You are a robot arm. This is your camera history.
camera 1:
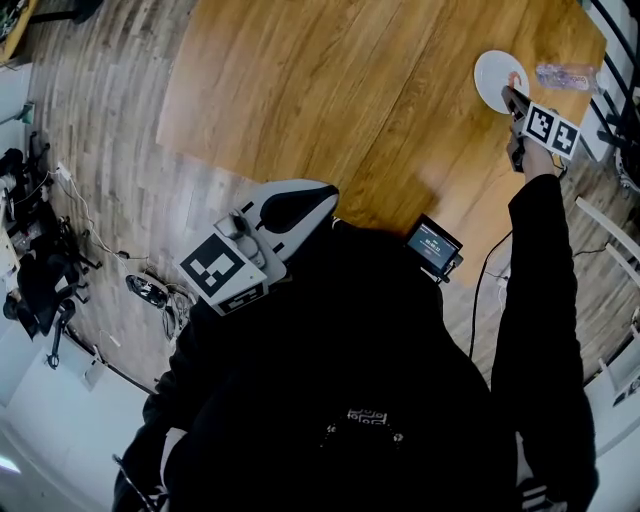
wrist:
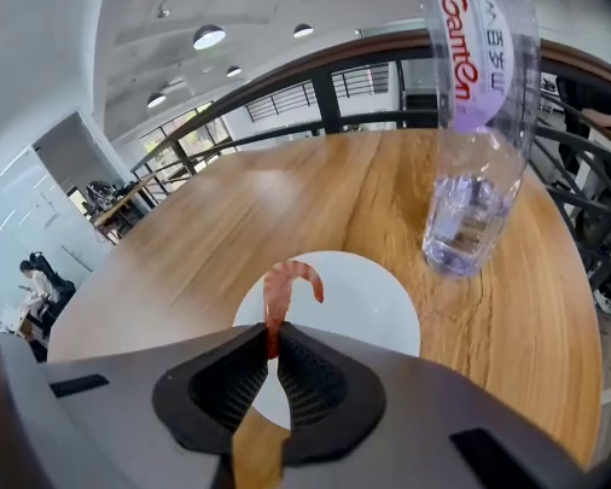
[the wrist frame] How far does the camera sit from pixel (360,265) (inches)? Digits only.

6.5

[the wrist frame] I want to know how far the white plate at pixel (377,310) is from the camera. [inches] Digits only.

5.7

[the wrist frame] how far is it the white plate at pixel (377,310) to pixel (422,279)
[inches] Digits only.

2.1

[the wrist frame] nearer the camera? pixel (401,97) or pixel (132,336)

pixel (132,336)

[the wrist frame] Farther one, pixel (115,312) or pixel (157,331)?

pixel (115,312)

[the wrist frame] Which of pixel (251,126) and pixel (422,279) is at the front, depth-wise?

pixel (422,279)

